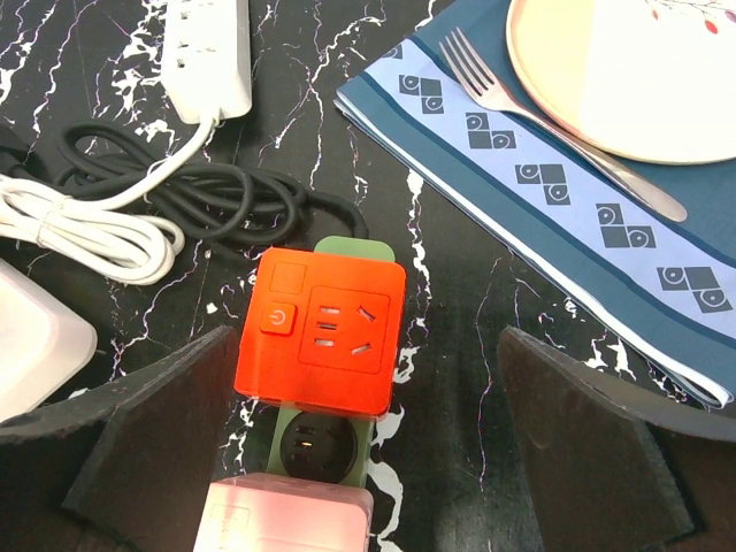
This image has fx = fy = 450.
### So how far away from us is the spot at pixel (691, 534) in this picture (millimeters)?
63 millimeters.

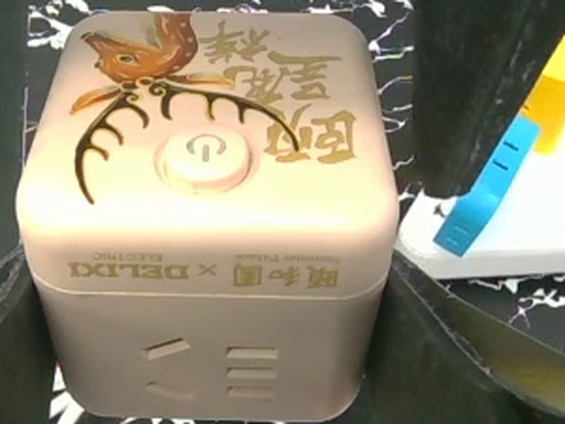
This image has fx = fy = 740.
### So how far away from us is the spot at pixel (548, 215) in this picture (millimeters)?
394 millimeters.

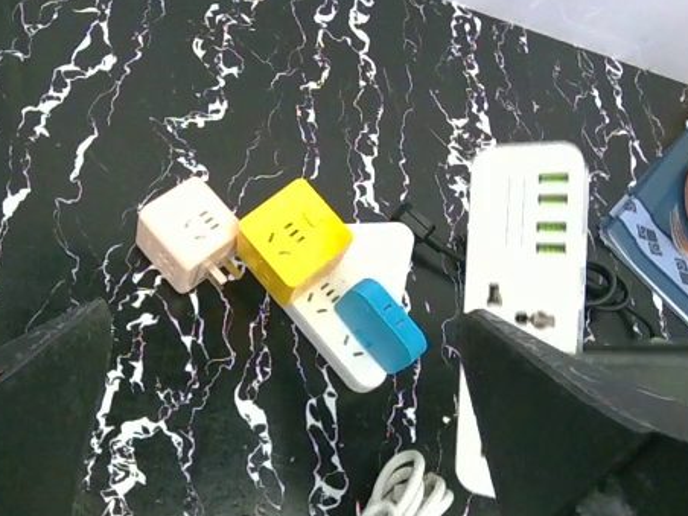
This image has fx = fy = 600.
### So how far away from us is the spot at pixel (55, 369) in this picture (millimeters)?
108 millimeters.

